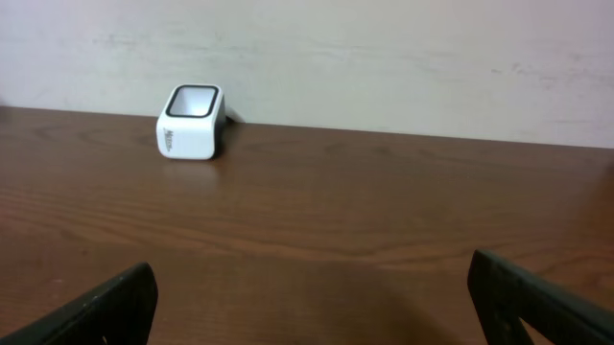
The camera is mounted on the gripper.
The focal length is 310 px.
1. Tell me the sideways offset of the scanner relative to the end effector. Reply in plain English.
With respect to the gripper tips, the lateral displacement of the scanner is 16.7 cm left.
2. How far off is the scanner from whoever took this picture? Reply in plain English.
Relative to the camera, the scanner sits at a depth of 45.0 cm.
